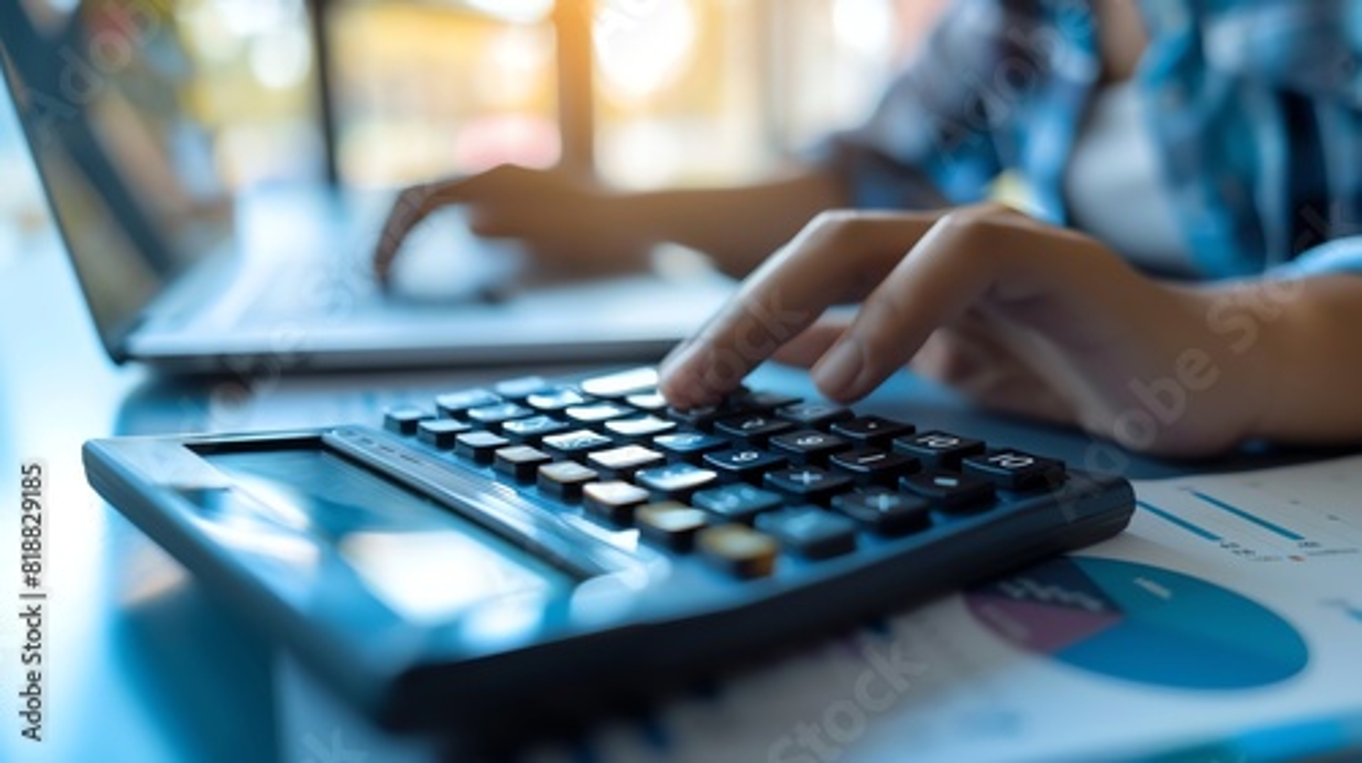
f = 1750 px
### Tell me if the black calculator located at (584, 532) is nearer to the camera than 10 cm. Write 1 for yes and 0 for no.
0

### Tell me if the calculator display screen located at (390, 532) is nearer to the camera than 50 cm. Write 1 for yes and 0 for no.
1

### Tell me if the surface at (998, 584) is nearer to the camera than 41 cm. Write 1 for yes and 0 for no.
1

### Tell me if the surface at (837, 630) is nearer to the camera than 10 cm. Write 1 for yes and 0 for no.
0

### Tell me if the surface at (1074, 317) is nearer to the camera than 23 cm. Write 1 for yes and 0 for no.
0

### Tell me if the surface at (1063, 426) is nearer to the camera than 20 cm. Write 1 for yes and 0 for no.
0

